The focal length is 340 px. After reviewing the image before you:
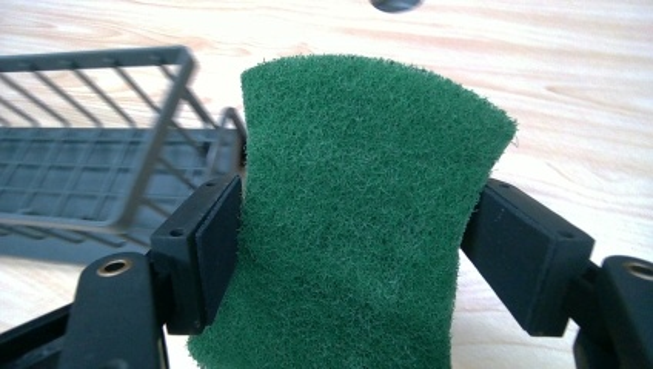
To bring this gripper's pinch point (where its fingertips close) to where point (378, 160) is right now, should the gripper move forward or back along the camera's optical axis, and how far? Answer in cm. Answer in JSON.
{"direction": "back", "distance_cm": 3.5}

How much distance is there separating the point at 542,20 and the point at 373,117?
0.276 m

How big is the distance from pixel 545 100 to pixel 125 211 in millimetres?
262

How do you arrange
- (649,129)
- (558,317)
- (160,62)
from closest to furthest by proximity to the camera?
1. (558,317)
2. (160,62)
3. (649,129)

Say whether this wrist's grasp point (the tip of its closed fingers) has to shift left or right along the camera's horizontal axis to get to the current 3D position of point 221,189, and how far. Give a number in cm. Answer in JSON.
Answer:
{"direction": "left", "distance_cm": 3.6}

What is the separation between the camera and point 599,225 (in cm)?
19.0

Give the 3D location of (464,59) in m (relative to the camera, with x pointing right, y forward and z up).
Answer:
(0.109, 0.262, 0.098)

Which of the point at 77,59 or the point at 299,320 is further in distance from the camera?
the point at 77,59

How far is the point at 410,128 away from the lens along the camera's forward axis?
0.076 metres

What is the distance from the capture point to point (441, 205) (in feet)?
0.254

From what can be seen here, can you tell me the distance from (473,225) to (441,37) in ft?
0.768

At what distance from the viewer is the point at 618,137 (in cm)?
21.2

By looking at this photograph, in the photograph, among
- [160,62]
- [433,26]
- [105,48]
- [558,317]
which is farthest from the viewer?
[105,48]

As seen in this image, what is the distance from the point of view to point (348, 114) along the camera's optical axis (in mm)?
77

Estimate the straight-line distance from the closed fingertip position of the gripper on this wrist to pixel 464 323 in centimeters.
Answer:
11.7

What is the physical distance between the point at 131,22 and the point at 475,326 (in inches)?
16.65

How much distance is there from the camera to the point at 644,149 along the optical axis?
0.206 m

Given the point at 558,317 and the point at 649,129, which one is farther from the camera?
the point at 649,129

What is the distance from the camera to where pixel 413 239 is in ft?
0.257

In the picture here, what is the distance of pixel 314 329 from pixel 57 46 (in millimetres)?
439

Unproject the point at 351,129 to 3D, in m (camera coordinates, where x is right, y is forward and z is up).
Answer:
(0.006, 0.077, 0.012)

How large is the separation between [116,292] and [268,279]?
0.117 ft

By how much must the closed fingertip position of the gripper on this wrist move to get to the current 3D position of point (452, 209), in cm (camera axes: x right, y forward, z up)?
(2.0, -3.5, 0.1)

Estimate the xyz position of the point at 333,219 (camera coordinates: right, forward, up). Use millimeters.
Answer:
(2, 80, -8)

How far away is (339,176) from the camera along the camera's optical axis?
7.8 cm

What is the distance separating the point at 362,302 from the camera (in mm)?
80

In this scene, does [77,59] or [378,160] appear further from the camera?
[77,59]
